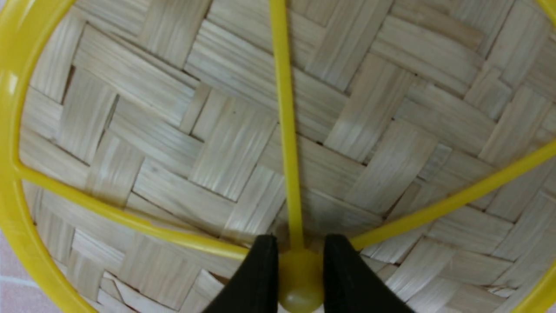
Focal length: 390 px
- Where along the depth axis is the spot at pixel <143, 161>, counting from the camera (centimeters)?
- 12.3 cm
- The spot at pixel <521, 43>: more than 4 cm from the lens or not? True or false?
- true
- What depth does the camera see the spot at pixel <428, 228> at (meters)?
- 0.123 m
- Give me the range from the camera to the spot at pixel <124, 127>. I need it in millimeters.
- 121 mm
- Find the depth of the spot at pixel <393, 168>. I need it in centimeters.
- 11.6 cm
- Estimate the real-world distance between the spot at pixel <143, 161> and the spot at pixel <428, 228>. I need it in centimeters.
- 9.1 cm
